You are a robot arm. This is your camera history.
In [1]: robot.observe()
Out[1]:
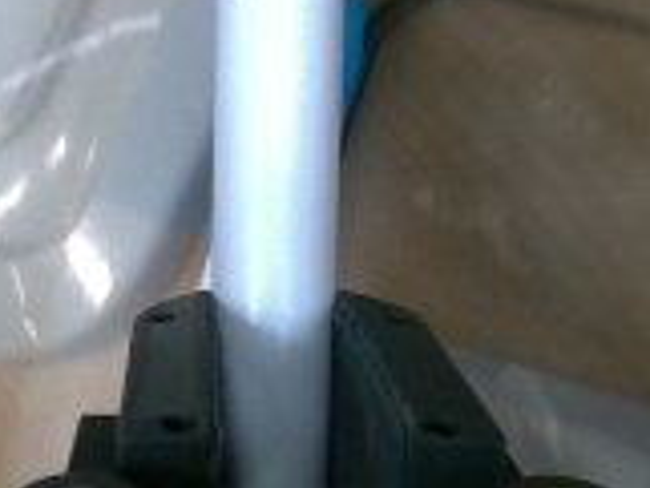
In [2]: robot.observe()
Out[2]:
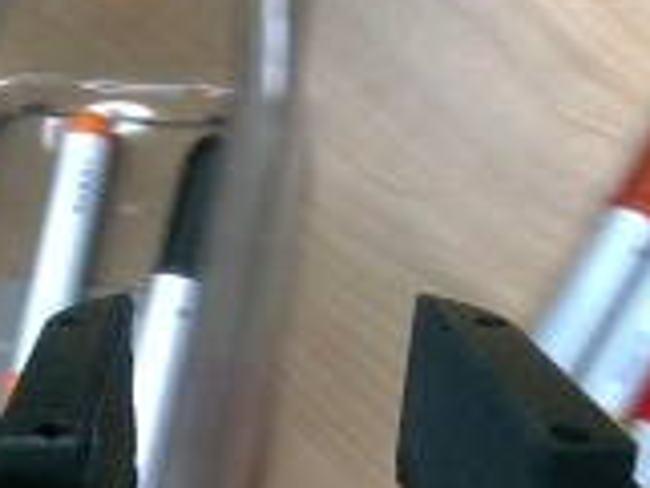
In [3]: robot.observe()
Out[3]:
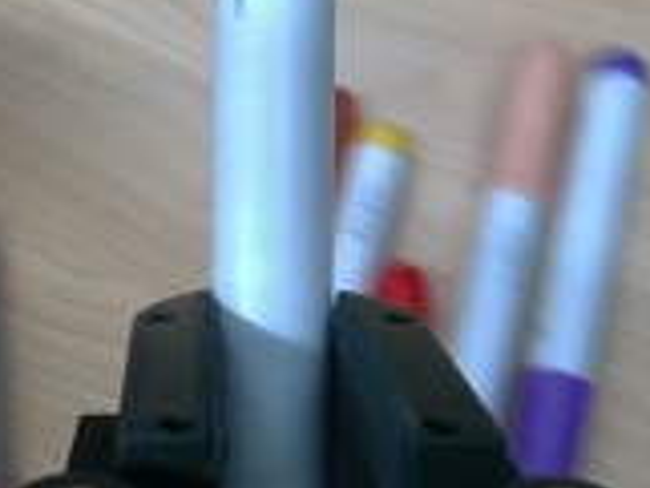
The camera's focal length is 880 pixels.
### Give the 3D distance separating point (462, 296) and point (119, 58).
5.4in

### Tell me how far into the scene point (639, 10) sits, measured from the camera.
10.5in

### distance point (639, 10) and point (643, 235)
2.6in

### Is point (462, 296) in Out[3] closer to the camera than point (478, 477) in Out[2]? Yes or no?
no

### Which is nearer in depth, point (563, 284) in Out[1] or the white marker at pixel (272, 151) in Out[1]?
the white marker at pixel (272, 151) in Out[1]

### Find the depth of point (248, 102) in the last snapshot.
3.9in

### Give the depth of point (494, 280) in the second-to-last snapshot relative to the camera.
10.6in

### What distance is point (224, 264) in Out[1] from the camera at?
3.9in

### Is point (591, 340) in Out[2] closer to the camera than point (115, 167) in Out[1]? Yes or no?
no

